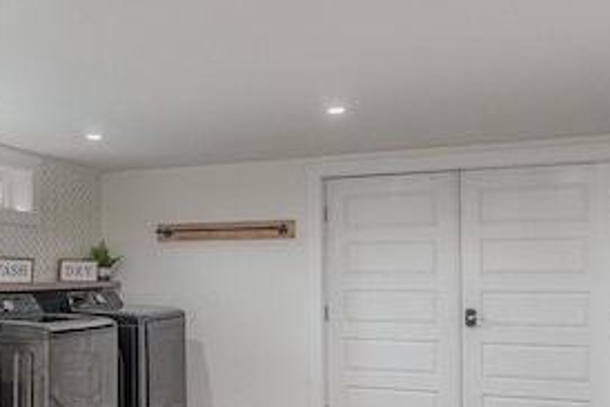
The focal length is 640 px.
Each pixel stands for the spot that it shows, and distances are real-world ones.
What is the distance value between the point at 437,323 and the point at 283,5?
9.86 feet

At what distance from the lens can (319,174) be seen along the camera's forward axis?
477 cm

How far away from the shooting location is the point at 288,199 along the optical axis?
190 inches

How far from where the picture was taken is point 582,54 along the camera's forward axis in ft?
9.08

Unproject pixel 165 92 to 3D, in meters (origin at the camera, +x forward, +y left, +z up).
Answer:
(3.06, 0.68, 0.52)

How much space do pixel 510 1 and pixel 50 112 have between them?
7.48 ft

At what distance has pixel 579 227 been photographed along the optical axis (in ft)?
14.4

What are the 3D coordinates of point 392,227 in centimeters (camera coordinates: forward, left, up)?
(473, -62, -20)

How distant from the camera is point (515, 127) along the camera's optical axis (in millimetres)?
4040

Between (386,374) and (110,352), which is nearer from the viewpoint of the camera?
(110,352)

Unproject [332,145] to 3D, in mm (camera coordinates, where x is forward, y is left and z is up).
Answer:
(4405, -165, 365)

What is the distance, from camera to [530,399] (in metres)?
4.36

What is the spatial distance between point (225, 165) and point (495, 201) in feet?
6.49

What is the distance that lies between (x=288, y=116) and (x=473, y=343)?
211cm

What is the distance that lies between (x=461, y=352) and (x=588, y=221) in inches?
46.5

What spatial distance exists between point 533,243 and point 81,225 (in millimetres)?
3327

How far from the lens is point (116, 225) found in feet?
17.0

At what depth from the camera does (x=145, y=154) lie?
4.50m

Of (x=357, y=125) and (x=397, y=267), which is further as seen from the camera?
(x=397, y=267)

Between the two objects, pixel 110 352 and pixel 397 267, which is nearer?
pixel 110 352

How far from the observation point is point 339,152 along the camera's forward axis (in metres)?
4.65
